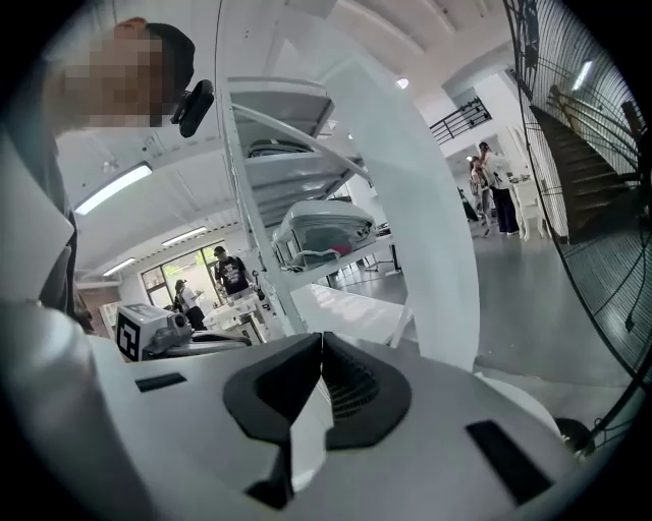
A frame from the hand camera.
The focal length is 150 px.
Is the distance from the camera to pixel (284,182) smaller than the distance from the camera to pixel (431,266)?
Answer:
No.
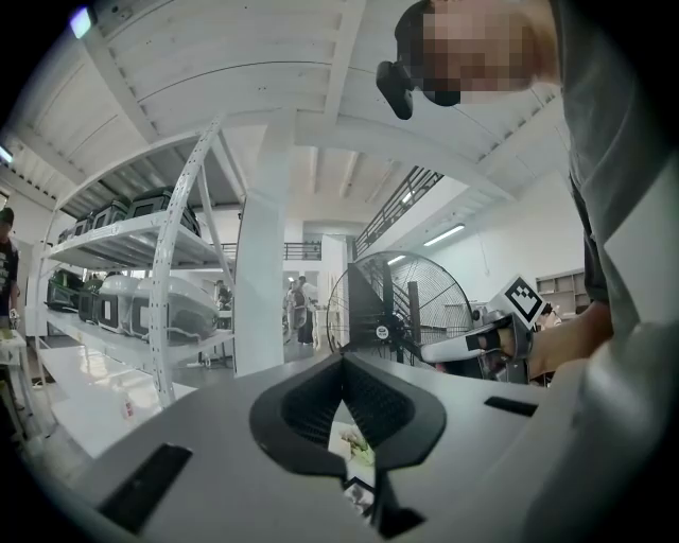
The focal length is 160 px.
Is the distance from the camera to pixel (471,360) smaller than the distance from the camera to pixel (229,372)?
Answer:
Yes.
